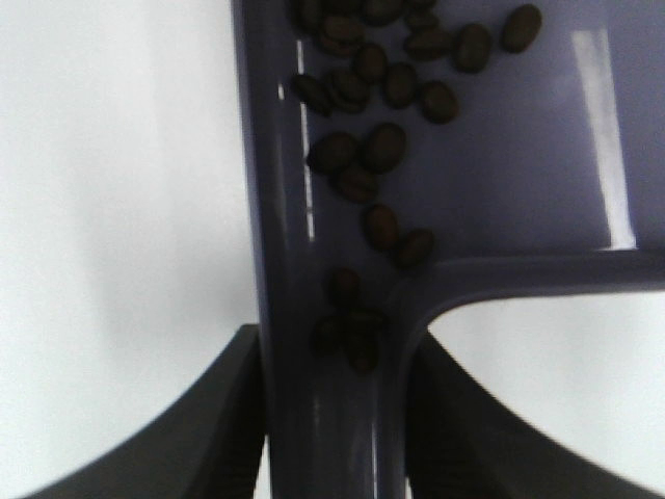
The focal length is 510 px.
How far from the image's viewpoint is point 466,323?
169 mm

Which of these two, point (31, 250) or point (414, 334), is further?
point (31, 250)

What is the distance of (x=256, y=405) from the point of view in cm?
10.4

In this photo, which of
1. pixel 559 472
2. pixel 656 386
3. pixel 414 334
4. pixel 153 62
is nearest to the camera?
pixel 559 472

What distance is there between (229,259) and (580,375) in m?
0.12

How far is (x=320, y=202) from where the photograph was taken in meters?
0.12

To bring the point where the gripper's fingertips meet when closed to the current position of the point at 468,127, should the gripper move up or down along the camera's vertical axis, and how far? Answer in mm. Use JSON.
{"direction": "up", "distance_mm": 55}

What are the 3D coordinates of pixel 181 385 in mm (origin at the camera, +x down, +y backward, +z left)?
(52, -170, 49)

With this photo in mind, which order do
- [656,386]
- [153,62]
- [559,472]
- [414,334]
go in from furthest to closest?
[656,386] → [153,62] → [414,334] → [559,472]

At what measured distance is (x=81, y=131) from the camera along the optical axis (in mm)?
156

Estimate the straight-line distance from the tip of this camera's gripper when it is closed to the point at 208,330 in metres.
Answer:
0.06

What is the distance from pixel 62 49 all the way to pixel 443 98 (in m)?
0.11

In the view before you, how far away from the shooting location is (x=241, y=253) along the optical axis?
6.45 inches

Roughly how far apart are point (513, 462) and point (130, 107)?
13.9 centimetres

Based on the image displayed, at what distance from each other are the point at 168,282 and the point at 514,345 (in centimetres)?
11.5

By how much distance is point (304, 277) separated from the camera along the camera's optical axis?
0.390 feet

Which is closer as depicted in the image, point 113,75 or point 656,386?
point 113,75

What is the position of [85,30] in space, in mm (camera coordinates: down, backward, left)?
(-57, -152, 72)

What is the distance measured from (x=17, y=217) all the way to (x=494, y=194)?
0.463 ft

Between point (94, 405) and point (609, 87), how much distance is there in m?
0.18

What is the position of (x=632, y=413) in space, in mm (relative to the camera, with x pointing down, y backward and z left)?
(63, -176, -102)

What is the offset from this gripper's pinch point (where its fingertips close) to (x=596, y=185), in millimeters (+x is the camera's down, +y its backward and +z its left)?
(-41, -1, -63)

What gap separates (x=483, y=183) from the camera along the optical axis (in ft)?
0.39

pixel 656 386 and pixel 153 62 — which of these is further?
pixel 656 386

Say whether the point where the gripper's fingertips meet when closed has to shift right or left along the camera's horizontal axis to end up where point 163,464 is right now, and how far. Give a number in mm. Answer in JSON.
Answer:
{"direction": "left", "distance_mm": 21}

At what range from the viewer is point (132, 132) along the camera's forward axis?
0.16m

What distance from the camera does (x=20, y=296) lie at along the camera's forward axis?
0.16 m
